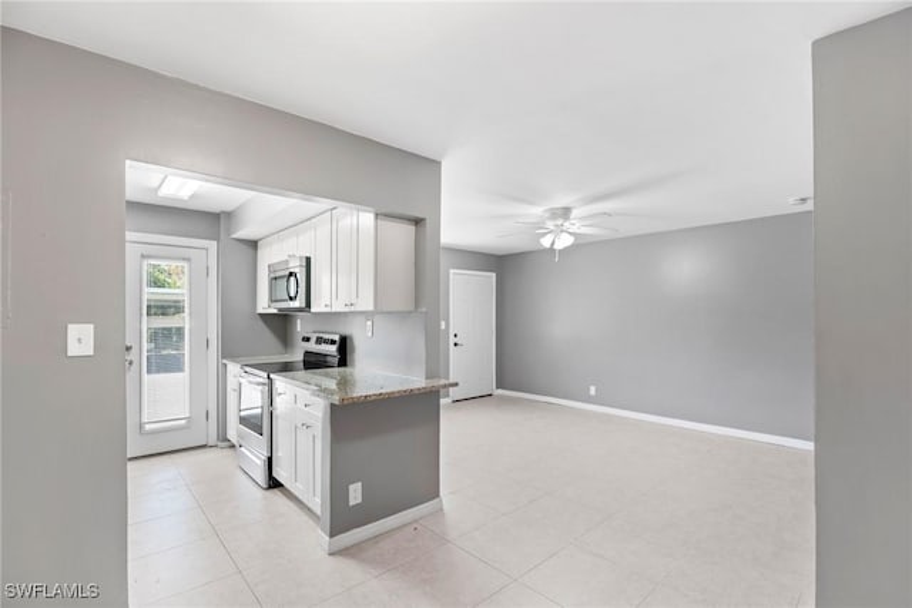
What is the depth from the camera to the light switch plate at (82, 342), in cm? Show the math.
Edge pixels: (80, 323), (80, 357)
Actual span across the view ≈ 13.5 cm
Span in pixels = 357 - 323 = 34 px
Focal length ≈ 440 px
Depth = focal length × actual span / span in pixels = 440 × 13.5 / 34 = 174.7 cm
